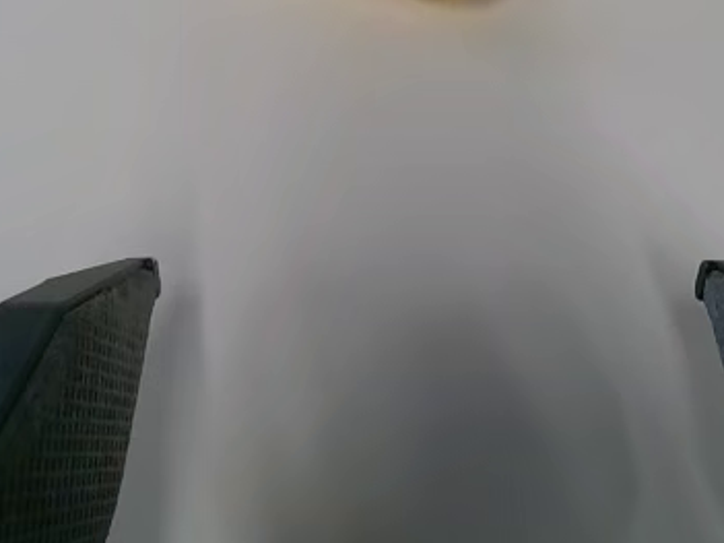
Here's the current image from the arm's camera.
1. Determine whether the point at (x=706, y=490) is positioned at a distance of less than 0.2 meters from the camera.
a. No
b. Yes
b. Yes
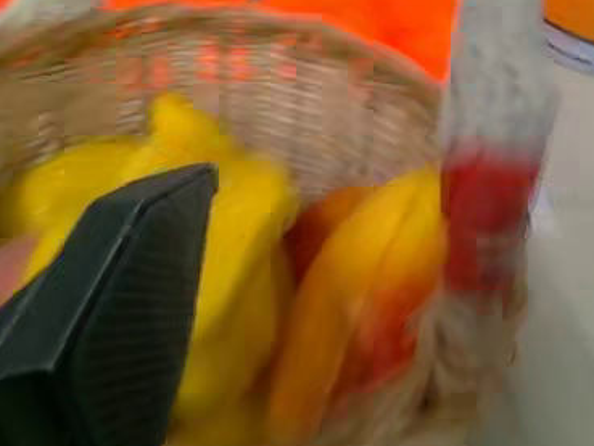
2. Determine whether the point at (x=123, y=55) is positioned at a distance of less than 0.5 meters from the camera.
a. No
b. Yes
b. Yes
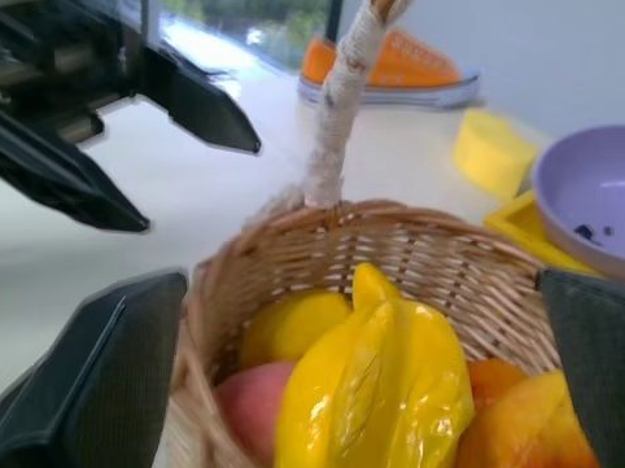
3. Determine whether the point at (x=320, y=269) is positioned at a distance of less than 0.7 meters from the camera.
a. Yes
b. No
a. Yes
